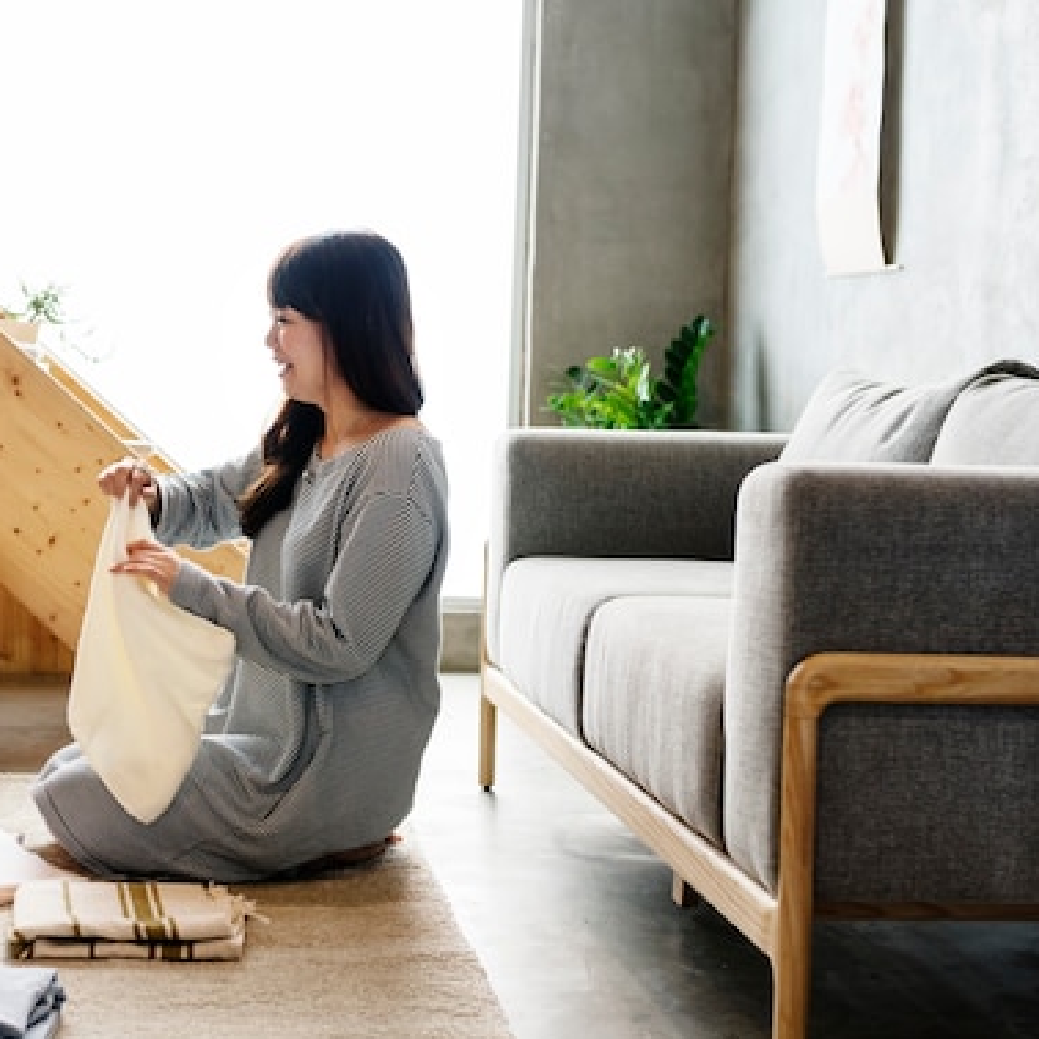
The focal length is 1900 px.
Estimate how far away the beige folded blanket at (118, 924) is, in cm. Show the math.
Opposite edges: (10, 915), (257, 918)
Physical size ≈ 34.2 cm
Apparent size = √((257 - 10)² + (918 - 915)²) = 247 px
Depth = focal length · physical size / apparent size = 1900 · 34.2 / 247 = 263.1 cm
